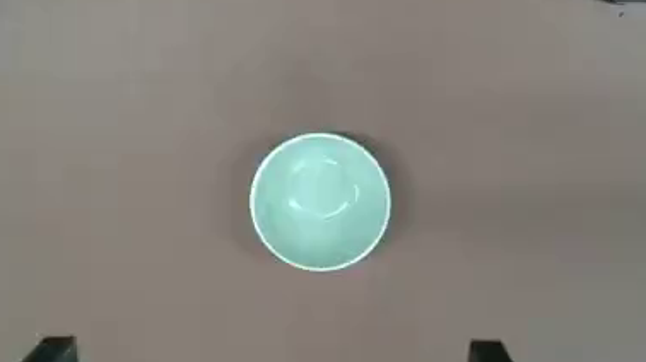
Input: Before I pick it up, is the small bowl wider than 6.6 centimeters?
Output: yes
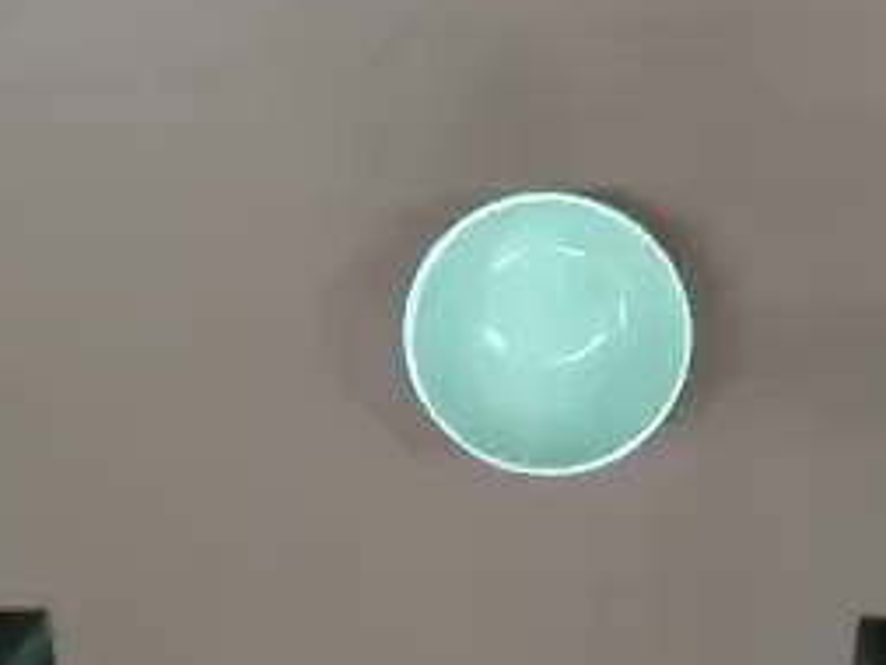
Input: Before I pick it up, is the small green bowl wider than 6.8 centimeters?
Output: yes
